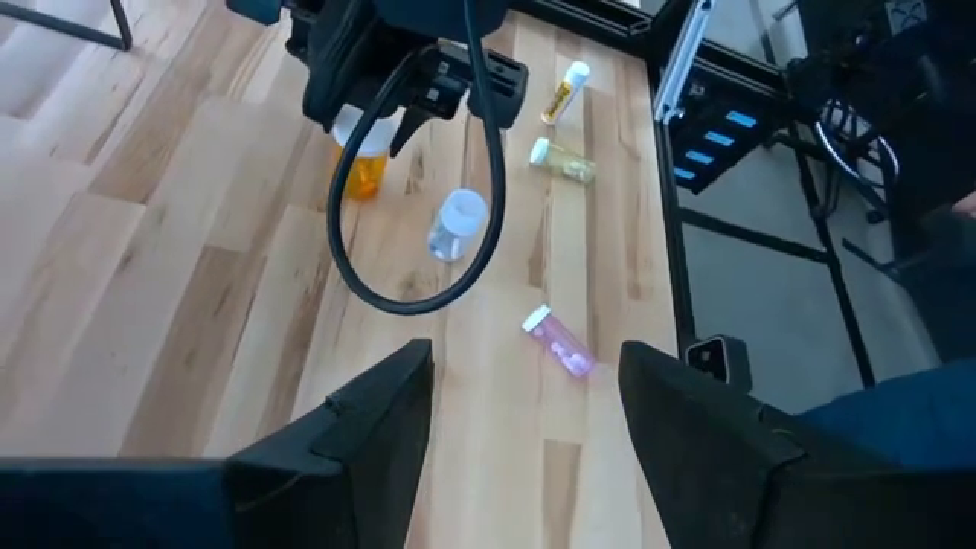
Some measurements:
Could you tell me how far to the left or right the yellow bottle at 363,182 is from the fingers? -> left by 0.114 m
Which side of the fingers is the small white-capped medicine bottle at 462,214 on, and how far over? -> left by 0.032 m
Teleop check — nudging the hand 0.18 m forward, would it still be short of the small white-capped medicine bottle at 462,214? -> yes
